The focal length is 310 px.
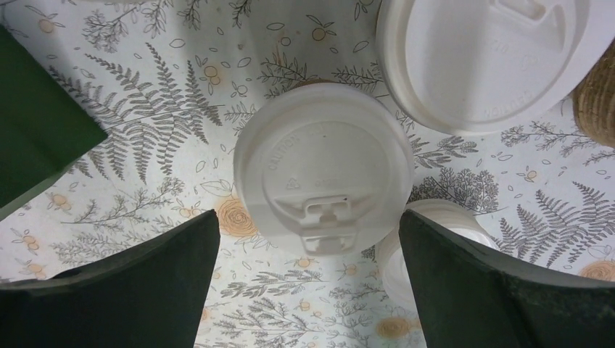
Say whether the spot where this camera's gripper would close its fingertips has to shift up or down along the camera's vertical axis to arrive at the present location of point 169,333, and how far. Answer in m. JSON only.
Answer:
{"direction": "down", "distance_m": 0.030}

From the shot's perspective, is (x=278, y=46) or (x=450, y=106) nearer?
(x=450, y=106)

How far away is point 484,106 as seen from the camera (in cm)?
13.2

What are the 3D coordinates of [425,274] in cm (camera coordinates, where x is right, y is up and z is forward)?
(4.2, -3.6, 11.5)

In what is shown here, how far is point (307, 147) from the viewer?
0.445 ft

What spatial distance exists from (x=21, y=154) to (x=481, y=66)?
234 millimetres

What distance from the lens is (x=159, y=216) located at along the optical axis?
0.900 ft

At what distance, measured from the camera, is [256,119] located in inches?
5.42

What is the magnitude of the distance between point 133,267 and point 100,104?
0.645 ft

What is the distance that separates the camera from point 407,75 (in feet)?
0.408

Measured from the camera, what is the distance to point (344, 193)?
0.149 metres

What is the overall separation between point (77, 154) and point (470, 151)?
286 mm

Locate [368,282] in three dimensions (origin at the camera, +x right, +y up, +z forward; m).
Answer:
(0.059, -0.106, 0.318)

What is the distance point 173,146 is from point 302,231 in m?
0.143

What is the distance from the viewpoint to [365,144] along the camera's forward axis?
136 mm

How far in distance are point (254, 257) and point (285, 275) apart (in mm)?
38

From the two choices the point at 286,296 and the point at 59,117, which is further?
the point at 286,296

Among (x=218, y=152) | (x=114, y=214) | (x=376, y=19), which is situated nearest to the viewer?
(x=376, y=19)

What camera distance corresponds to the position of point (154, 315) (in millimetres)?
88

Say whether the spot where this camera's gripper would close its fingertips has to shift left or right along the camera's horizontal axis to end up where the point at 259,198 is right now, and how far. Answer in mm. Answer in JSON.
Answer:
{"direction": "left", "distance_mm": 23}

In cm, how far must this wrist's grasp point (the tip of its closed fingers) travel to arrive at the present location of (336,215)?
1.5

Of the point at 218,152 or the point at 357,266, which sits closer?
the point at 218,152

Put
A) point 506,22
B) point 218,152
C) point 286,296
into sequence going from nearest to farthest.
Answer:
1. point 506,22
2. point 218,152
3. point 286,296

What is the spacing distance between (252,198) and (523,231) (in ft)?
0.887

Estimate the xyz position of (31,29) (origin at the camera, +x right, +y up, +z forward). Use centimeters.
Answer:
(-18.2, 9.7, 20.2)

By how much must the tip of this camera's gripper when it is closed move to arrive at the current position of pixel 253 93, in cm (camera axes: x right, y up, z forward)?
(-4.0, 7.9, 7.6)

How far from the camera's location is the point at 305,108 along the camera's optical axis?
0.129 m
